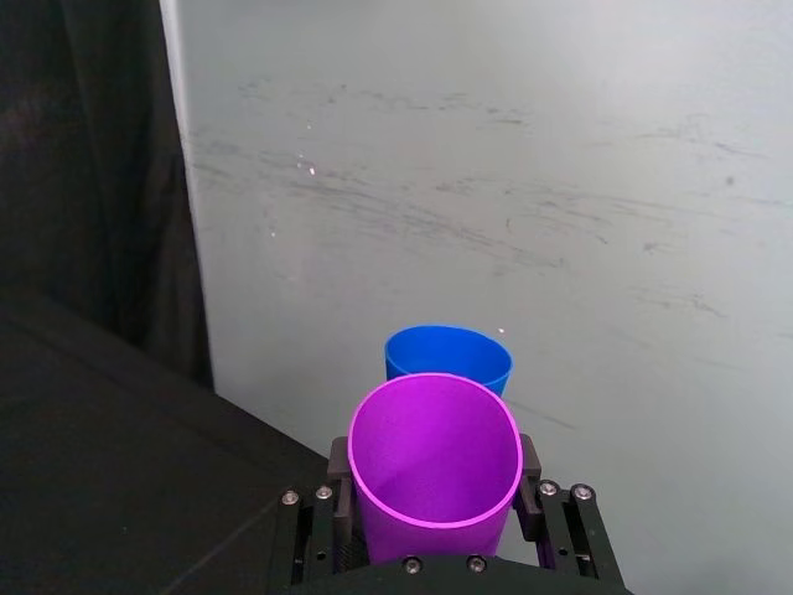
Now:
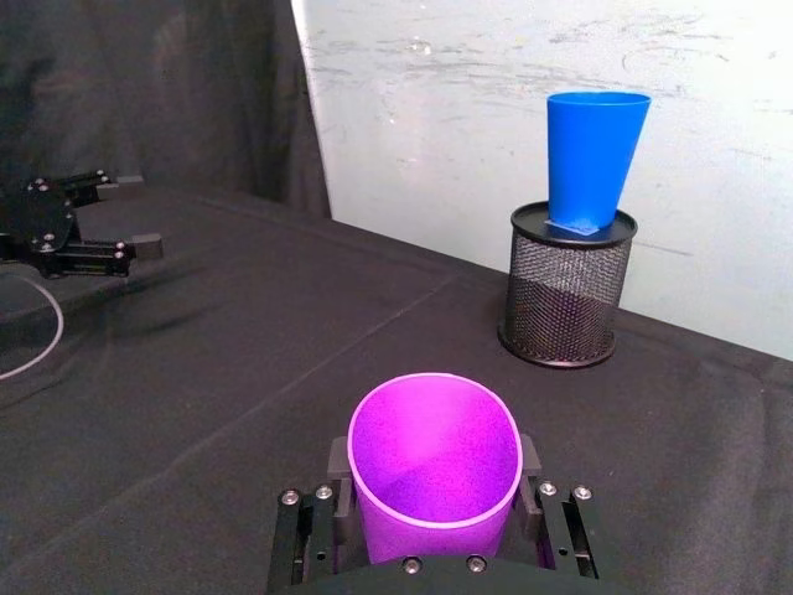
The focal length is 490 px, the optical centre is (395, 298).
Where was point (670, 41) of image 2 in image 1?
[553, 213]
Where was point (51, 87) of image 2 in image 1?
out of view
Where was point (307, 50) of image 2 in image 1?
[188, 144]
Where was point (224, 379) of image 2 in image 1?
out of view
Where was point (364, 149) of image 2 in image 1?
[244, 257]
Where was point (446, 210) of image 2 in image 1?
[327, 336]
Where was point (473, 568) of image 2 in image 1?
on the gripper
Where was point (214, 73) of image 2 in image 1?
[65, 164]
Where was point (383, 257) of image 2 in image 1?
[216, 445]
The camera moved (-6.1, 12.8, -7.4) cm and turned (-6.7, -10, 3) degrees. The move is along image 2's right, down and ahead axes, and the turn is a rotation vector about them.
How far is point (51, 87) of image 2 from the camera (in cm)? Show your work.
Same point in image 1: out of view, so can't triangulate
Depth by eye ~ 70.7 cm
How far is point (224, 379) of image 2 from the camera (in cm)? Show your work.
Same point in image 1: out of view, so can't triangulate
Depth by eye ~ 35.6 cm
